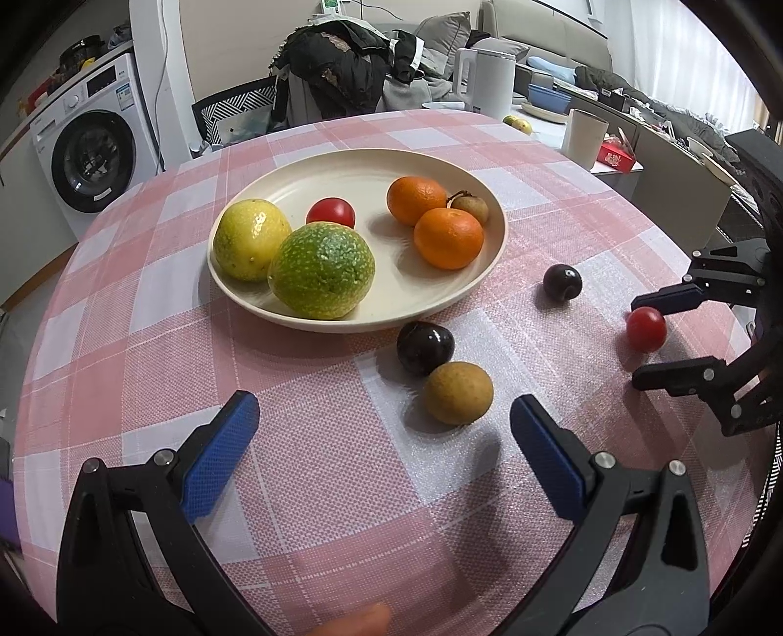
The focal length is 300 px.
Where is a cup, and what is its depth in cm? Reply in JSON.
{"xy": [585, 139], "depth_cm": 53.4}
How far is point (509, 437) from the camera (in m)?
0.132
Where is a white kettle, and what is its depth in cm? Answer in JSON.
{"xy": [486, 81], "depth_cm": 71.4}
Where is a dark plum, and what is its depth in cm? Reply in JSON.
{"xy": [423, 347], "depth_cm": 14.6}
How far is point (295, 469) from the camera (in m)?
0.126
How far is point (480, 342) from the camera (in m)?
0.168
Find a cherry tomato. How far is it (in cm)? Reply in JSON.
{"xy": [330, 212], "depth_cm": 20.2}
